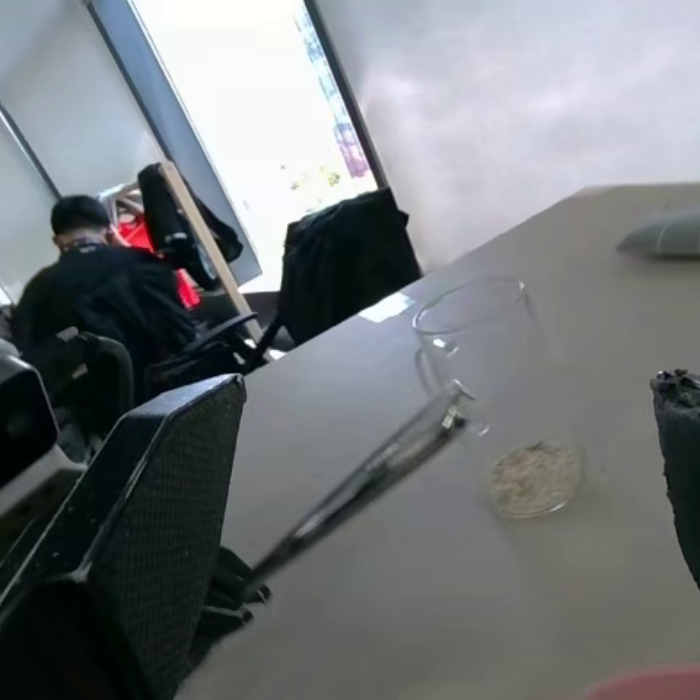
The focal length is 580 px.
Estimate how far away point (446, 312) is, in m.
0.32
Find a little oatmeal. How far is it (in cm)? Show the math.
Pixel: (533, 479)
Opposite edges: (491, 493), (582, 465)
Apparent size = sqrt((582 - 491)^2 + (493 - 465)^2) = 95 px
Physical size ≈ 5.7 cm
Depth = focal length * physical size / apparent size = 580 * 5.7 / 95 = 34.8 cm
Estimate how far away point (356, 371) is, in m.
0.62
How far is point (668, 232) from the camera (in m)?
0.54
